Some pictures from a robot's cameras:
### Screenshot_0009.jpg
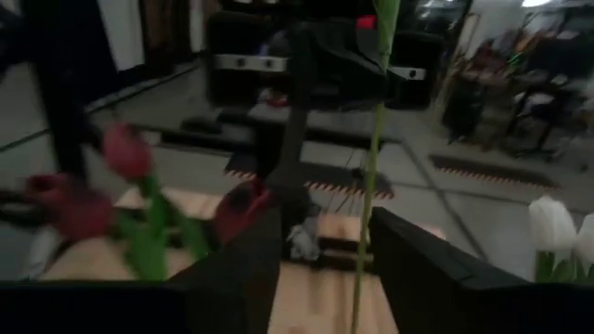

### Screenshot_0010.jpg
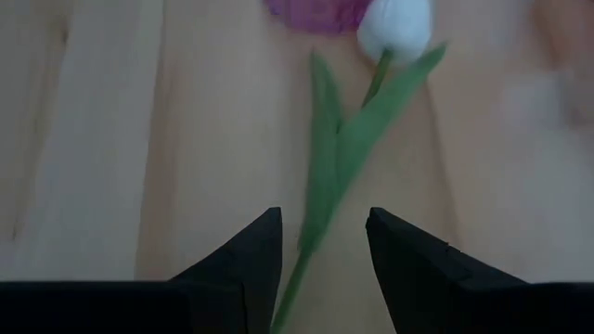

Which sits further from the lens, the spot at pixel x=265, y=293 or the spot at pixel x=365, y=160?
the spot at pixel x=365, y=160
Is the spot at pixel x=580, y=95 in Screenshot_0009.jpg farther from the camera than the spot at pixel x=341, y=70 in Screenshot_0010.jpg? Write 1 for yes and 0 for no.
1
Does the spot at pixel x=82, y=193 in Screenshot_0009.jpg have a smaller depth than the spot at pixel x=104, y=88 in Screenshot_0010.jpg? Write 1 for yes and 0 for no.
0
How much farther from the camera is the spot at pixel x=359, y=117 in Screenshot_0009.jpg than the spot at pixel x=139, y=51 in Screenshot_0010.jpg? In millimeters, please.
848 mm
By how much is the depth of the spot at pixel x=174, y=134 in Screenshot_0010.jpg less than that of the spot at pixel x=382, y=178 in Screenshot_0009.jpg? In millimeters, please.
2657 mm
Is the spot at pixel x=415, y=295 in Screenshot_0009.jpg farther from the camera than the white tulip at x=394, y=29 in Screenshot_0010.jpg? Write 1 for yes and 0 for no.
0
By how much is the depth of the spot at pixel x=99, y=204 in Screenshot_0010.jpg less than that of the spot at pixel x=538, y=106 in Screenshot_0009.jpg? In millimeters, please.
3779 mm
